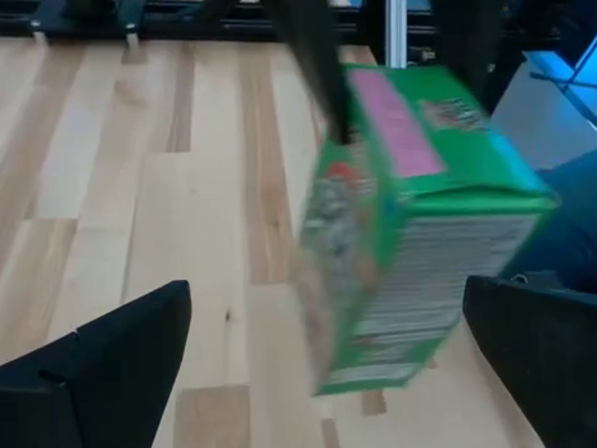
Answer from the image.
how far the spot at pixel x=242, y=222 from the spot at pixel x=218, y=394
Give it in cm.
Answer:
14.6
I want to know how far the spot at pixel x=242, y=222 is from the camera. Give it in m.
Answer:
0.363
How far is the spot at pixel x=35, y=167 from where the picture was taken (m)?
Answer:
0.375
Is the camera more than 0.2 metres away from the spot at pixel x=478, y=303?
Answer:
Nope
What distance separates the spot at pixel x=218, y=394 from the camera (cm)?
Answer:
27.0
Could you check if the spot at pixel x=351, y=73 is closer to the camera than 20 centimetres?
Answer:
Yep
